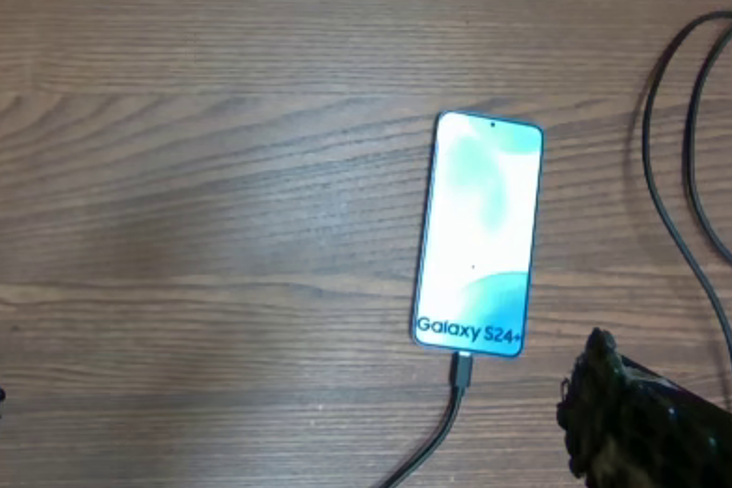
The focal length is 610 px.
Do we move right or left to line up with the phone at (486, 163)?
In this image, the phone sits on the gripper's right.
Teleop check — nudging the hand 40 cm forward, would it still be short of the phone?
Nope.
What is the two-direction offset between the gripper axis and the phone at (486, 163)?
The alignment correction needed for the phone at (486, 163) in the gripper frame is 13.3 cm right and 10.9 cm down.
